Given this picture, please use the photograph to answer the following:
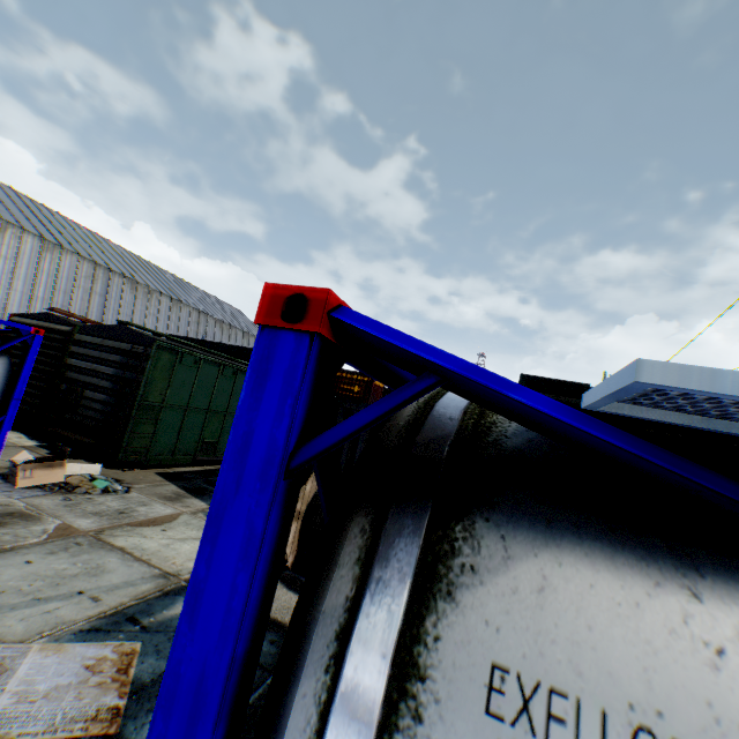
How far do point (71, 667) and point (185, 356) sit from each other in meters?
8.49

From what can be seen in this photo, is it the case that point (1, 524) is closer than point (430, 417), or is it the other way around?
point (430, 417)

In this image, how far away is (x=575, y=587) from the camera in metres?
0.91

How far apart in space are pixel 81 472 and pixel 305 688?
9.78 m

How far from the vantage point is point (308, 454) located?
3.32 ft

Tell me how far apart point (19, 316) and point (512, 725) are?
16615 millimetres

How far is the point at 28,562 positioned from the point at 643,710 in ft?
21.2

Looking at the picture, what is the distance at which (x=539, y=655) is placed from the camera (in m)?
0.86

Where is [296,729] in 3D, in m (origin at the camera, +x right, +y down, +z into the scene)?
(-0.18, 0.88, 0.90)

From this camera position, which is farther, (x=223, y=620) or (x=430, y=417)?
(x=430, y=417)

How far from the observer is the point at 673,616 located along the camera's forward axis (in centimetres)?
85

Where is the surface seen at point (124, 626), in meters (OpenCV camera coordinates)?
(-2.61, 2.73, 3.92)

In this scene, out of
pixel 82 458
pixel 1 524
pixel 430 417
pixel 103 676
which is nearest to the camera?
pixel 430 417

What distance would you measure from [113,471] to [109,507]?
9.19ft

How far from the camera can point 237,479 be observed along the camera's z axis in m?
1.02

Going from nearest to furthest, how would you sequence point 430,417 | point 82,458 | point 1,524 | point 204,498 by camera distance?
1. point 430,417
2. point 1,524
3. point 204,498
4. point 82,458

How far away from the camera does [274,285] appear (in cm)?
110

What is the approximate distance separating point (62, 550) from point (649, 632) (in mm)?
6797

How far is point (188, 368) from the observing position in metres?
11.0

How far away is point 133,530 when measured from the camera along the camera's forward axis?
6262 mm

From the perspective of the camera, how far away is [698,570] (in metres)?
0.90

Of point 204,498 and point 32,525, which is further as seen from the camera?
point 204,498

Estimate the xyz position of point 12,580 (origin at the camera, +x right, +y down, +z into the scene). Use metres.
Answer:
(-4.12, 2.43, 4.26)
